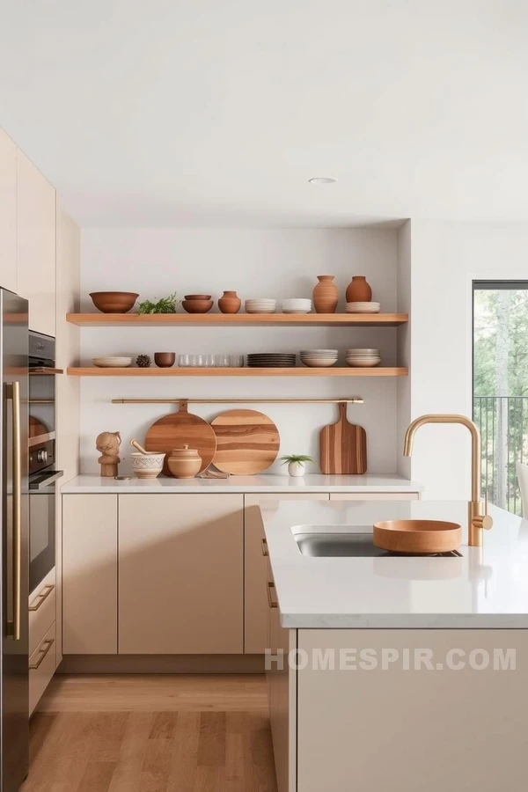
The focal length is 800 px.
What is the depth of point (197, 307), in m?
4.547
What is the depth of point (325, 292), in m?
4.629
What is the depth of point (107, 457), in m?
4.629
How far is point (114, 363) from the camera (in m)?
4.531
